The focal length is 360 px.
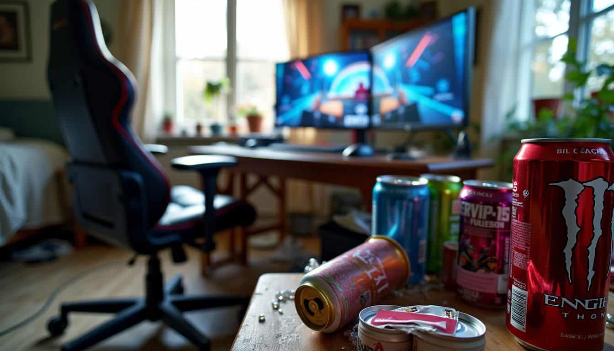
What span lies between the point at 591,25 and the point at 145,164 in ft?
7.52

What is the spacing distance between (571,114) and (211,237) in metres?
2.02

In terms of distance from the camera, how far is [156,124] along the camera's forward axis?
10.1 feet

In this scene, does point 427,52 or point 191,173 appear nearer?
point 427,52

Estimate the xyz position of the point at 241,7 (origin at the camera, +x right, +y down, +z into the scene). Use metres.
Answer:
(-0.56, -1.42, 3.09)

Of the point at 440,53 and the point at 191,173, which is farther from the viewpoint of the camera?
the point at 191,173

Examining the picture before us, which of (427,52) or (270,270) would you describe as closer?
(427,52)

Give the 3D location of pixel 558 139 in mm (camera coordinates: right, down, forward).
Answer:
(228, -33, 330)

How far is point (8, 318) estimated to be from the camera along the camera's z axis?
5.04ft

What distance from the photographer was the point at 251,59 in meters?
3.16

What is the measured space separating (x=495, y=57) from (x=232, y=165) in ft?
6.40

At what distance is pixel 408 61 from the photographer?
1.28 m

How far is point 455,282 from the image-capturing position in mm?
518

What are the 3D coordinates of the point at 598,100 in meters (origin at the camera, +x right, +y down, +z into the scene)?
(1.09, -0.28, 1.37)

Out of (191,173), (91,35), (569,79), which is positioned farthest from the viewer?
(191,173)

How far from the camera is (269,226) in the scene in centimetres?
223

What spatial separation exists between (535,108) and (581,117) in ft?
2.07

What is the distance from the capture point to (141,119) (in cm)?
290

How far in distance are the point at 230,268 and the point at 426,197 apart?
70.7 inches

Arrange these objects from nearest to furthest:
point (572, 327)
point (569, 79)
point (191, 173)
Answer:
point (572, 327), point (569, 79), point (191, 173)

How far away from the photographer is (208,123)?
3271 millimetres

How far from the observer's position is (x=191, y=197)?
5.04 feet

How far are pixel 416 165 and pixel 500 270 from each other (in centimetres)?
54
